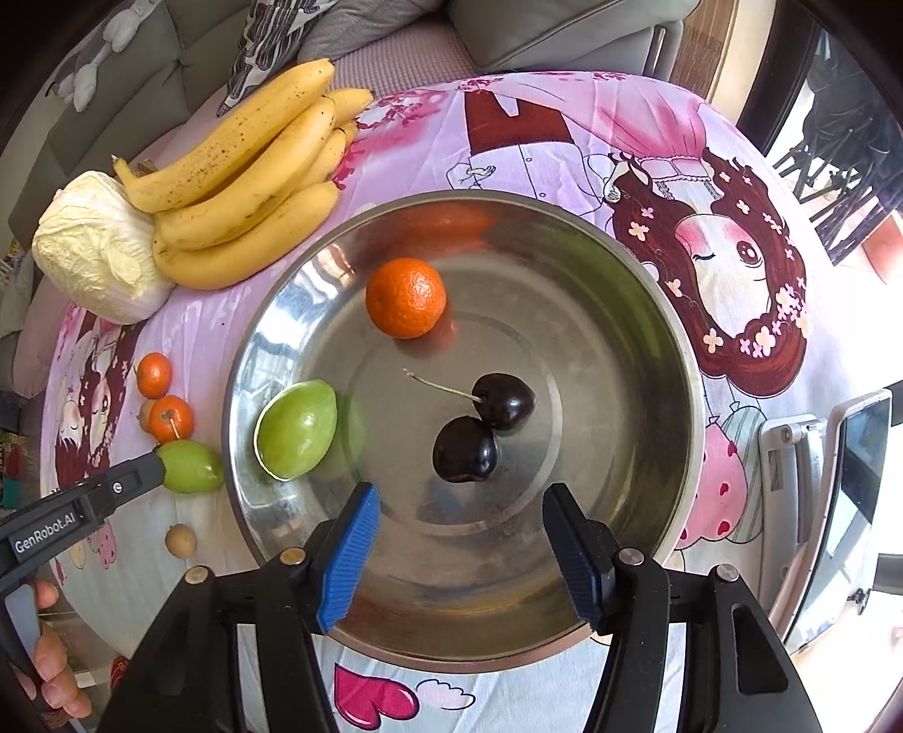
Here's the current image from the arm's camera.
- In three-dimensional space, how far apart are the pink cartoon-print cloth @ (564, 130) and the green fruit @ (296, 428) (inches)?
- Best guess: 11.0 inches.
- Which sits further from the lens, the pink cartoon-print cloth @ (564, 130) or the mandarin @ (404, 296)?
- The pink cartoon-print cloth sits farther back.
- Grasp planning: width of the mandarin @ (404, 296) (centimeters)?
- About 4.1 centimeters across.
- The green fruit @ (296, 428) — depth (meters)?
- It's 0.150 meters away.
